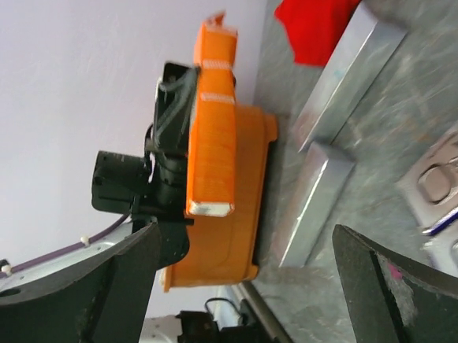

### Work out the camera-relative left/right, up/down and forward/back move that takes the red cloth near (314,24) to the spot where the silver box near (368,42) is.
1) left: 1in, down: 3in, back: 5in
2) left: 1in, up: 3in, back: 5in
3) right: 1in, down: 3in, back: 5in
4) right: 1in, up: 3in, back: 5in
3) right: 1in, down: 3in, back: 5in

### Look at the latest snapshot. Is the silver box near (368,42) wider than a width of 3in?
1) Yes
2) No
2) No

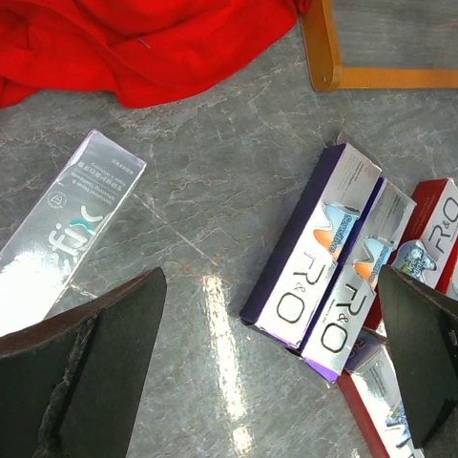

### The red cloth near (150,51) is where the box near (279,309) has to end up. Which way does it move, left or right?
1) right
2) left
2) left

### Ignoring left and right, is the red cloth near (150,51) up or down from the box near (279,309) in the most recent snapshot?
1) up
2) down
1) up

